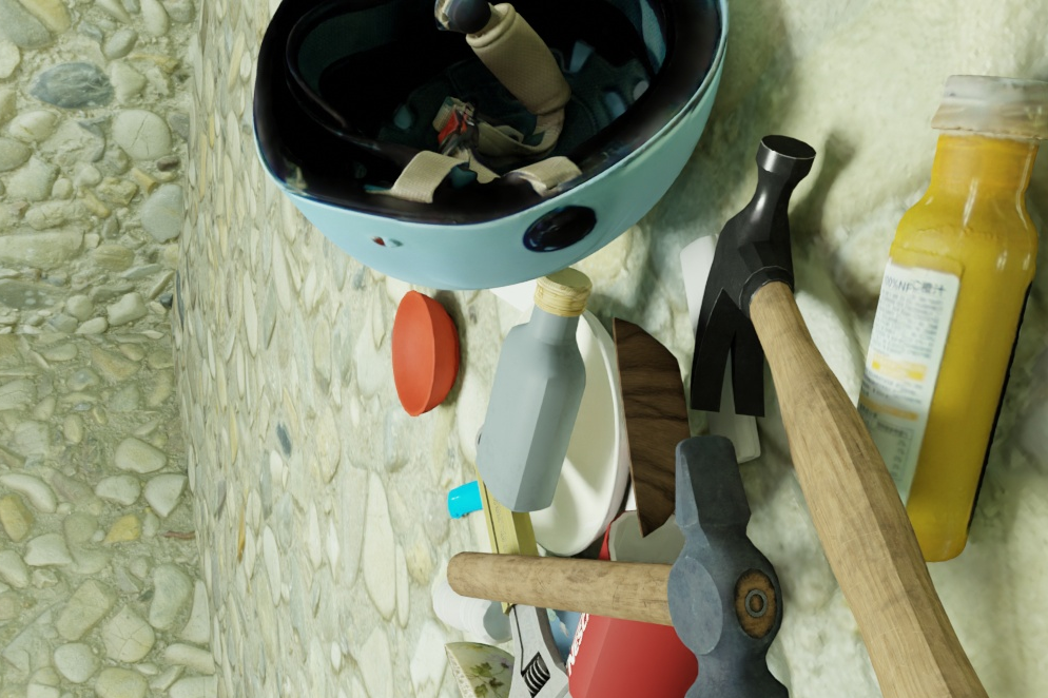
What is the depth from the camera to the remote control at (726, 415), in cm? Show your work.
Edges: (690, 242), (741, 464)
True size parallel to the image plane ≈ 12.9 cm
Size in the image = √((741 − 690)² + (464 − 242)²) = 228 px
Focal length ≈ 970 px
Depth = focal length × true size ÷ size in the image = 970 × 12.9 ÷ 228 = 54.9 cm
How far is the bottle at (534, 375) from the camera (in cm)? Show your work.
Edges: (569, 268), (506, 508)
True size parallel to the image plane ≈ 16.3 cm
Size in the image = √((569 − 506)² + (508 − 268)²) = 248 px
Depth = focal length × true size ÷ size in the image = 970 × 16.3 ÷ 248 = 63.8 cm
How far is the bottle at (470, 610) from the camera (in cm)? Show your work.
Edges: (430, 593), (511, 635)
True size parallel to the image plane ≈ 7.9 cm
Size in the image = √((511 − 430)² + (635 − 593)²) = 91 px
Depth = focal length × true size ÷ size in the image = 970 × 7.9 ÷ 91 = 84.2 cm
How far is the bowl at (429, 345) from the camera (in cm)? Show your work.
Edges: (416, 291), (416, 416)
True size parallel to the image plane ≈ 12.1 cm
Size in the image = 416 − 291 = 125 px
Depth = focal length × true size ÷ size in the image = 970 × 12.1 ÷ 125 = 93.9 cm
